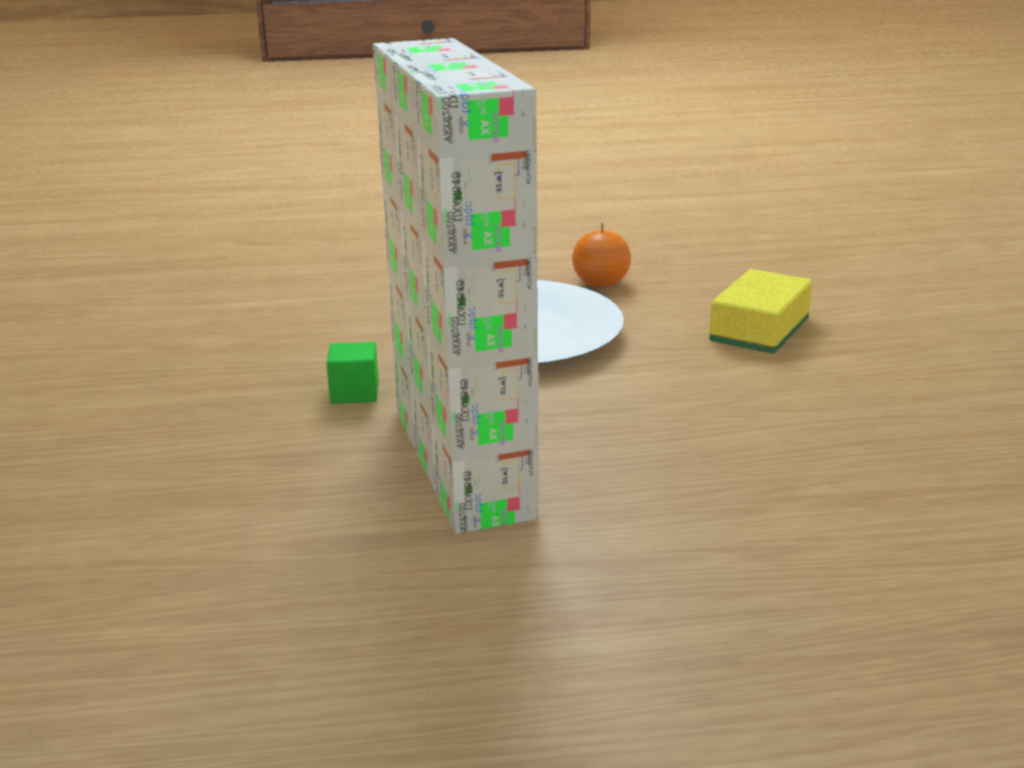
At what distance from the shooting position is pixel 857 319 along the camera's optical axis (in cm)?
111.6

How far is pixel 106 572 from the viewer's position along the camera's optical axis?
2.471 feet

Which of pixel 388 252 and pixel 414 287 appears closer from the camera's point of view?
pixel 414 287

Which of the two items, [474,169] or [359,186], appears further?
[359,186]

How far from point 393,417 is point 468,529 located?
18.5cm

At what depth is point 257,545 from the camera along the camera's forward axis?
779 millimetres

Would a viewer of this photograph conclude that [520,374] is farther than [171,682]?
Yes

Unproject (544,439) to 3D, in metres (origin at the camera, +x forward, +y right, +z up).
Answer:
(0.907, 0.026, -0.044)

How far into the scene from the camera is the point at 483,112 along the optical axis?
670mm

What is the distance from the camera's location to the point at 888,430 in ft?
2.992

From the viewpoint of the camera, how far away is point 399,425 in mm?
932

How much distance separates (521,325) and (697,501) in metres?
0.194

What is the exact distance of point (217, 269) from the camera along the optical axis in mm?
1271

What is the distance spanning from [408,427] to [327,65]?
1629 millimetres

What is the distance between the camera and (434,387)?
2.575 ft

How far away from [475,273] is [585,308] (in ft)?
1.385

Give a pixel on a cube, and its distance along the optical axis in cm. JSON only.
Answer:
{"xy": [352, 372], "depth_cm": 95.6}

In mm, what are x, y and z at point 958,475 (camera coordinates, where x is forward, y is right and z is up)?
(848, 328, -67)
